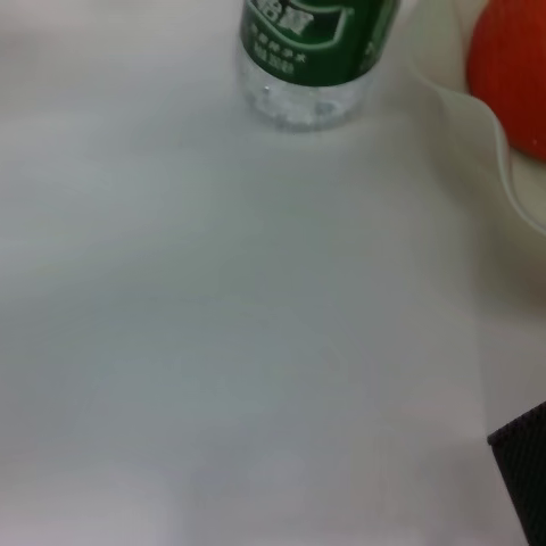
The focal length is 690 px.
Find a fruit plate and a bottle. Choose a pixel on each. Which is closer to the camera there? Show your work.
Fruit plate: at (509, 181), depth: about 23.0 cm
Bottle: at (309, 54), depth: about 26.1 cm
Compare the depths: 23.0 < 26.1
Closer to the camera: fruit plate
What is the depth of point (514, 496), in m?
0.224
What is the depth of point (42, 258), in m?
0.266
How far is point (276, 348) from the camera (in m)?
0.253
